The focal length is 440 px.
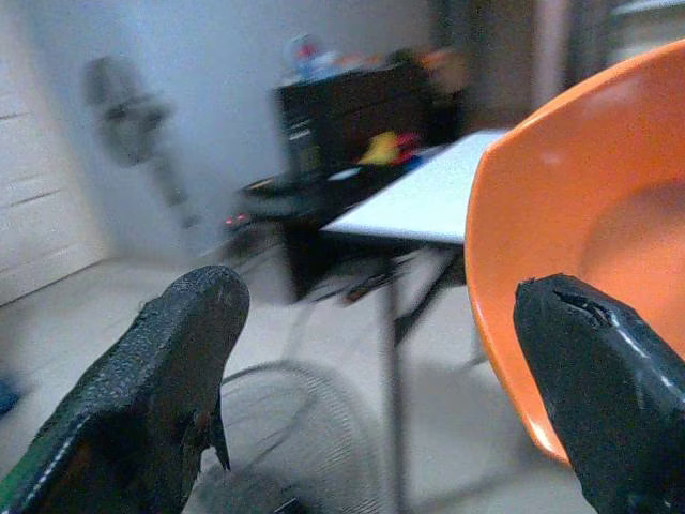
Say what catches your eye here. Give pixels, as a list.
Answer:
- dark cabinet [353,118]

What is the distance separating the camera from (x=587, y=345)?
73mm

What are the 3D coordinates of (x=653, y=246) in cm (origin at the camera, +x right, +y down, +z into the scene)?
(12.5, -0.5, 17.7)

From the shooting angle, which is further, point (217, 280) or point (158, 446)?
point (217, 280)

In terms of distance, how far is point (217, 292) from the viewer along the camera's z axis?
0.087m

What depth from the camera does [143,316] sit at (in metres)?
0.073

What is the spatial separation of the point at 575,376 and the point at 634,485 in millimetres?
18

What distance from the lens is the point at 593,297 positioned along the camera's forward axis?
0.078 meters

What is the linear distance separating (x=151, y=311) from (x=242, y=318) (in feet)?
0.090

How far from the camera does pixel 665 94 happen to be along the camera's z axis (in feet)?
0.528

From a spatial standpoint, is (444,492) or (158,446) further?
(444,492)

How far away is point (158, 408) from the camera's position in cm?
6.1

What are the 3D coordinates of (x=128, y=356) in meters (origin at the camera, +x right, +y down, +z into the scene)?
(-0.032, 0.014, 0.064)

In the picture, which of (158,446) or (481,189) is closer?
(158,446)

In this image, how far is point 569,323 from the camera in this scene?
0.255 feet

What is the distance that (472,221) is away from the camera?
0.586 feet
